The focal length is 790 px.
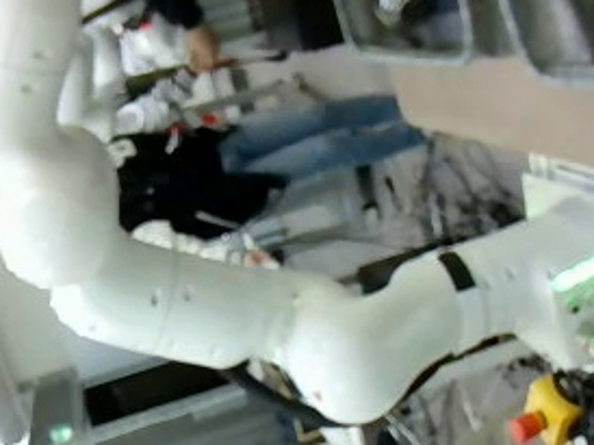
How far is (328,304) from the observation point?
0.797 m

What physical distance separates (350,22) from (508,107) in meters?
0.219

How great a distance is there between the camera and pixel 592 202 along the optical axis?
88.7 centimetres

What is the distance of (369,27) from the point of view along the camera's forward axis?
87.4 centimetres

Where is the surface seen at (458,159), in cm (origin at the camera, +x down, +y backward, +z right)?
(-24.9, -303.2, 62.3)

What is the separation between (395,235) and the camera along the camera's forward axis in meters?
3.864

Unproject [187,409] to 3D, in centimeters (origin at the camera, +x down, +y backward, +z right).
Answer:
(128.7, -537.2, -75.2)

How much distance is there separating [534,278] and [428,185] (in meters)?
2.482

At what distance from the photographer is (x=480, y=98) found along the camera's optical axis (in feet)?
2.599

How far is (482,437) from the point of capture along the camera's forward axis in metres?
2.589

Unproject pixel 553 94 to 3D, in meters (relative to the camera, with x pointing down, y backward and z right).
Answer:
(-0.113, -0.659, 0.221)

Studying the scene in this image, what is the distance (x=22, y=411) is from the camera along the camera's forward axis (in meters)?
5.768

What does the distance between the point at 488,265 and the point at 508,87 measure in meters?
0.216

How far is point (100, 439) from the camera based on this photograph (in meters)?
5.202

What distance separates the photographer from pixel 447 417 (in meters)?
3.143
